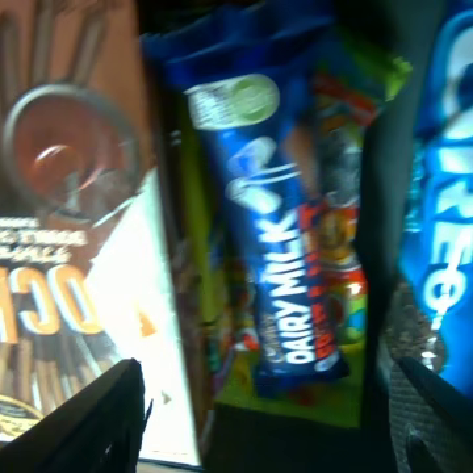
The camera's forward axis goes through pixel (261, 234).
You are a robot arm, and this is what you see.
**Question:** In the camera frame (x right, y up, z forward), what are the coordinates of the packet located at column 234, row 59 if the origin is placed at the point where the gripper's fingertips meet? Use centimeters.
**Answer:** (-0.6, 7.3, -0.2)

